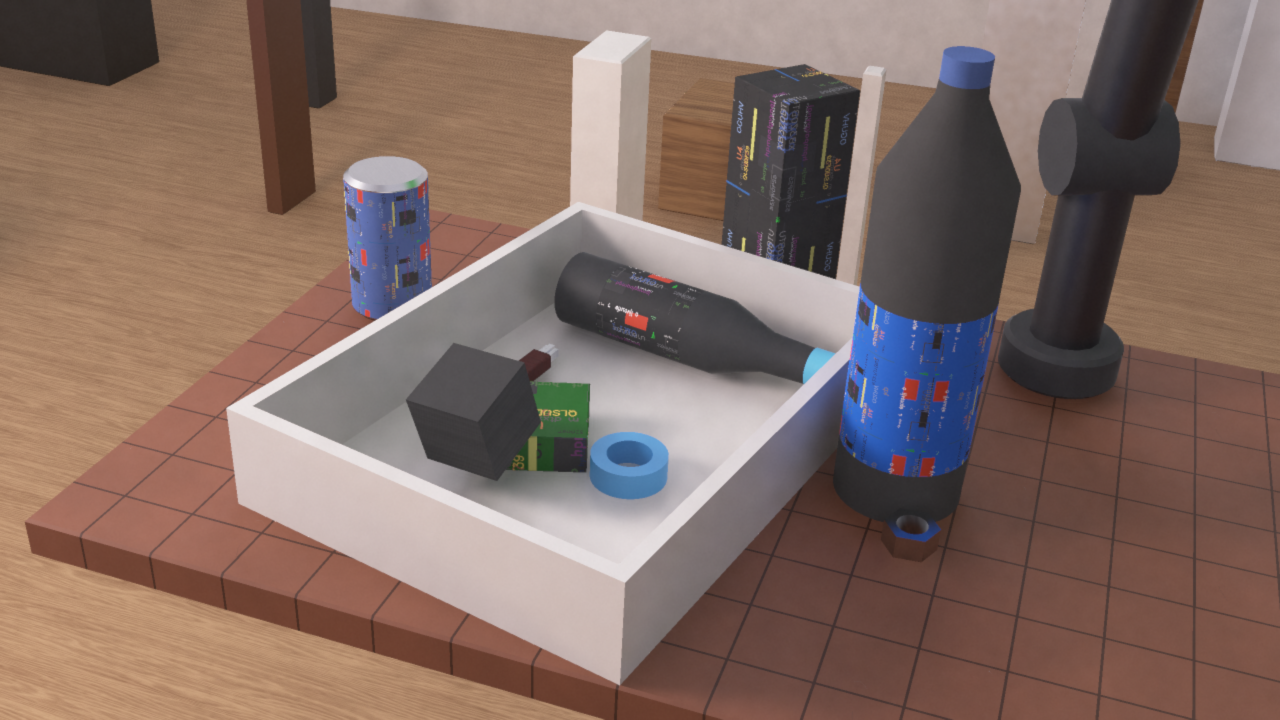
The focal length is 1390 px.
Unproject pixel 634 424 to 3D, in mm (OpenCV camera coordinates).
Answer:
(-4, 47, 1020)

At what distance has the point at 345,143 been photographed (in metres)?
3.468

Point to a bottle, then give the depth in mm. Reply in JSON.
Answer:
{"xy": [677, 321], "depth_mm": 1061}

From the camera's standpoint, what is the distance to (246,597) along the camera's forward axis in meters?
0.861

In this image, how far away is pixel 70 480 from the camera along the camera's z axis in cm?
221.4

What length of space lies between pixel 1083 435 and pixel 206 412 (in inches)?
25.51

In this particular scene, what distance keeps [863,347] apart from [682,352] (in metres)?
0.205

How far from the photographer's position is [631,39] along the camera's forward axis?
2.560m

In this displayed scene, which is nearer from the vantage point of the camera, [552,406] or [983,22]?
[552,406]

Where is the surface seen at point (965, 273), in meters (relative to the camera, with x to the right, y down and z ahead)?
(0.196, -0.052, 0.838)

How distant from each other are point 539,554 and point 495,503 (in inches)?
6.06

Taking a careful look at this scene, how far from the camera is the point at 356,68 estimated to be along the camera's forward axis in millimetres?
3949

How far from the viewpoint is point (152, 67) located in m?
3.881

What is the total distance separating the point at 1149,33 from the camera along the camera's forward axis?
93.5 cm

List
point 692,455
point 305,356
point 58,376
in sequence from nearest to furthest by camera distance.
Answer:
point 692,455 < point 305,356 < point 58,376

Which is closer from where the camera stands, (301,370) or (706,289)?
(301,370)

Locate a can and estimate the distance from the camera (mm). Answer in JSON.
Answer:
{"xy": [387, 233], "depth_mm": 1095}

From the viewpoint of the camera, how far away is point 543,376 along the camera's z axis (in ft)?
3.517

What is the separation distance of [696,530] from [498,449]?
15.6cm
